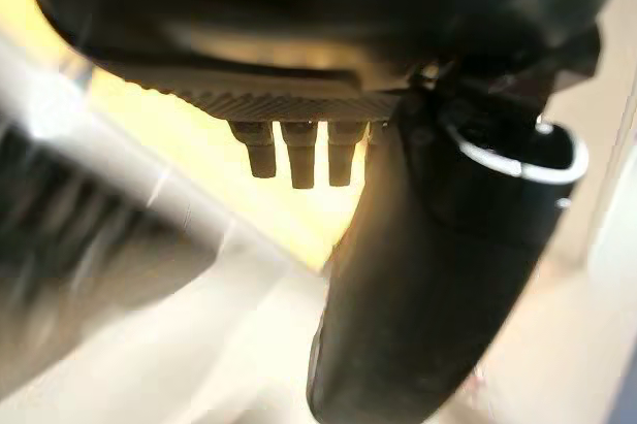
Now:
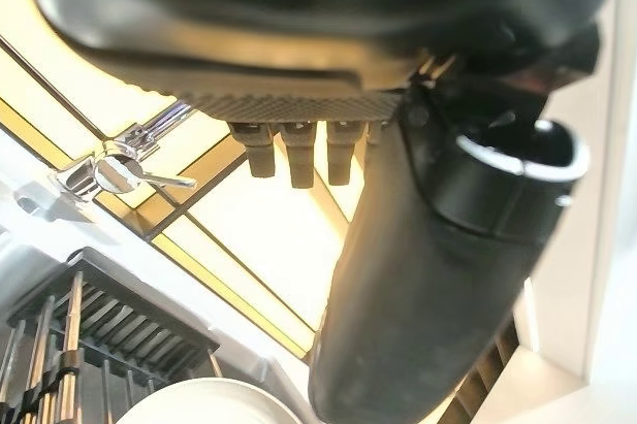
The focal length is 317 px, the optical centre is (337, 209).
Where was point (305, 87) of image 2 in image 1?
on the gripper
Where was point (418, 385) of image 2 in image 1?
on the gripper
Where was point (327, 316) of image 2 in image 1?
on the gripper
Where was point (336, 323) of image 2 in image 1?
on the gripper
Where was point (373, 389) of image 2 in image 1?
on the gripper
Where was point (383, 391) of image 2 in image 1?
on the gripper
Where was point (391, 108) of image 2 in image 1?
on the gripper
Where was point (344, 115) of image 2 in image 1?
on the gripper
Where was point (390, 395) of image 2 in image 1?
on the gripper
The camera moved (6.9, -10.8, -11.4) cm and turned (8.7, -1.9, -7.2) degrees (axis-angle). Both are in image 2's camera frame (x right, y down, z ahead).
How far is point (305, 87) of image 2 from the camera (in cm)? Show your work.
Same point in image 1: it moves with the camera, so can't triangulate
Depth by eye ~ 6.5 cm
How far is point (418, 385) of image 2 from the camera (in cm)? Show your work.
Same point in image 1: it moves with the camera, so can't triangulate
Depth by eye ~ 7.6 cm
